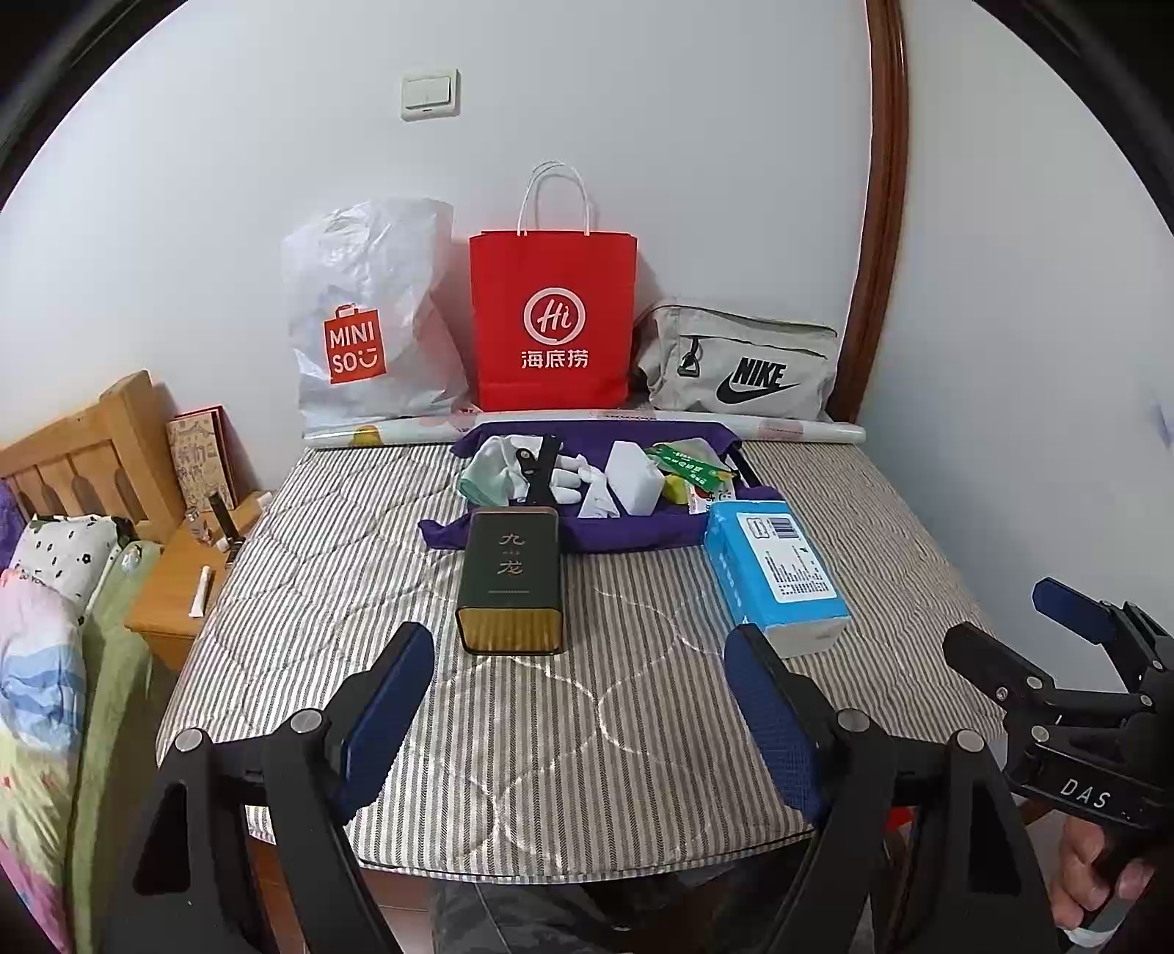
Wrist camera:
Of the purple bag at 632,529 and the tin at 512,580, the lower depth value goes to the tin.
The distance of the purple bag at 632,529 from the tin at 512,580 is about 149 millimetres.
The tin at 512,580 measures 77 millimetres across.
